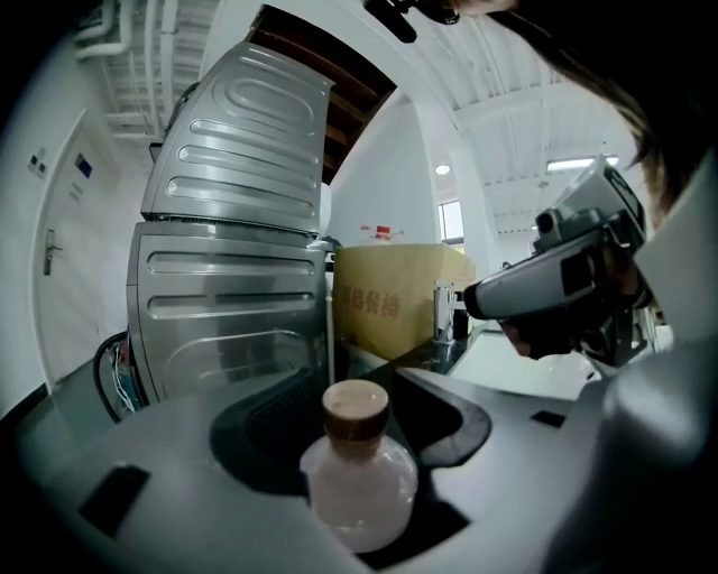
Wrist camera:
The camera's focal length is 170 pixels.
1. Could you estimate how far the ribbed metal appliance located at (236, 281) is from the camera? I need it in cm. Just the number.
33.9
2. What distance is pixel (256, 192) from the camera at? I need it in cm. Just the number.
35.6
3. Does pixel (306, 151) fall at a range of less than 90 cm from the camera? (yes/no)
Yes
